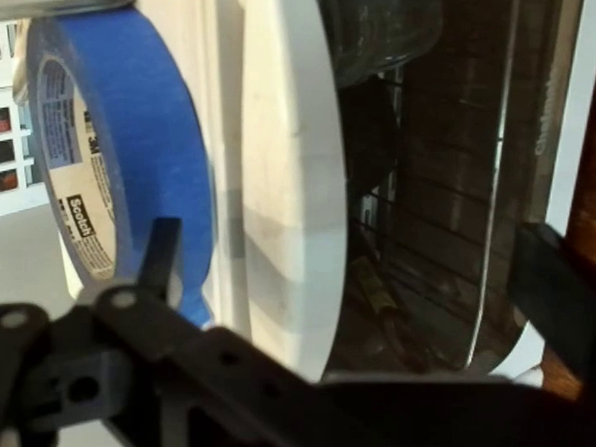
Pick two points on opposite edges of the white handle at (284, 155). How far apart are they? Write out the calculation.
Real size ≈ 2.7 cm
Opposite edges: (240, 155), (343, 157)
Apparent size = √((343 − 240)² + (157 − 155)²) = 103 px
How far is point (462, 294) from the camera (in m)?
0.29
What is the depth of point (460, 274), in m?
0.29
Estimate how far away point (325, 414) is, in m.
0.08
